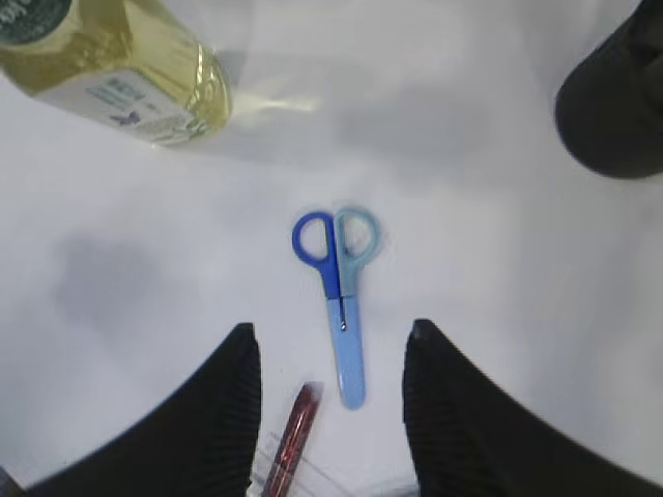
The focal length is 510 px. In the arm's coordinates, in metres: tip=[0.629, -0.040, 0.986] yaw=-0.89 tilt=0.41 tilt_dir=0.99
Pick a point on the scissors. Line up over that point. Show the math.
Scissors: at (341, 300)
Spot straight below the gripper: (362, 258)
Gap right in the picture ~ -0.013 m
Gap up in the picture ~ -0.026 m
Picture right, in the arm's axes = (cos(yaw), sin(yaw)) = (cos(-0.89), sin(-0.89)) = (0.629, -0.777)
Picture up, in the arm's axes = (-sin(yaw), cos(yaw)) = (0.777, 0.629)
Move = gap right * picture right + gap up * picture up = -0.013 * (0.629, -0.777) + (-0.026) * (0.777, 0.629) = (-0.028, -0.006) m
Target = tip + move = (0.629, -0.040) + (-0.028, -0.006) = (0.601, -0.046) m
Length of the move = sqrt((-0.028)**2 + (-0.006)**2) = 0.029 m
Lined up before the move (within 0.02 m)? 0.029 >= 0.02, so no
